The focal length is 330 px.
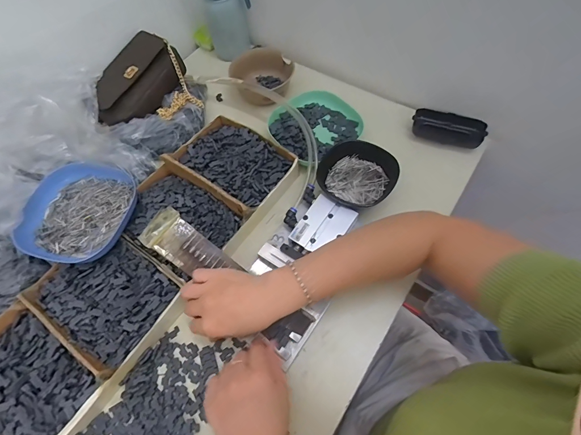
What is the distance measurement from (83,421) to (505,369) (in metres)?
0.438

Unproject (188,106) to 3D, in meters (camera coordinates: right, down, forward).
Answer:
(-0.171, -0.186, 0.549)

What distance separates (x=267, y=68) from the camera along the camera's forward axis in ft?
1.981

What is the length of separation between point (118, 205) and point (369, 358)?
385mm

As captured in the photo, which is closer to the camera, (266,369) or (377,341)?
(266,369)

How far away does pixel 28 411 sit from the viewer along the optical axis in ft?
1.185

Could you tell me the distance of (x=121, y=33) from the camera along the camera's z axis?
2.317 feet

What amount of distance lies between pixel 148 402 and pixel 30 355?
0.158 meters

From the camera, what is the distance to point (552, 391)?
236 mm

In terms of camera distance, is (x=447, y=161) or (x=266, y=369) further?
(x=447, y=161)

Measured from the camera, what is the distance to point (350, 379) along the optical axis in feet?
1.274

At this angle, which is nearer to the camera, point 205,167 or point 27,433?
point 27,433

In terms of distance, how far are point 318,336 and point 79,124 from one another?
457mm

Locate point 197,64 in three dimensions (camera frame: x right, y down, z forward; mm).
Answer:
(-198, -328, 698)

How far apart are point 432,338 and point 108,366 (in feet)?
1.591

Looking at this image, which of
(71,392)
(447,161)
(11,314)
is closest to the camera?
(71,392)

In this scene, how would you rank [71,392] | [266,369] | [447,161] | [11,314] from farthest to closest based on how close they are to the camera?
[447,161] → [11,314] → [71,392] → [266,369]

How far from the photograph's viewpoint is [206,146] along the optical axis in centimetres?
51.1

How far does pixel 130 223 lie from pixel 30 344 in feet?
0.599

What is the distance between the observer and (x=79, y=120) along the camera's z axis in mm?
484

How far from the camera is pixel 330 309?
0.419 meters

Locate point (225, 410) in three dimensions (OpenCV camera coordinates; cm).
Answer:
(-6.1, 18.2, 30.7)

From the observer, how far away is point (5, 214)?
418 mm
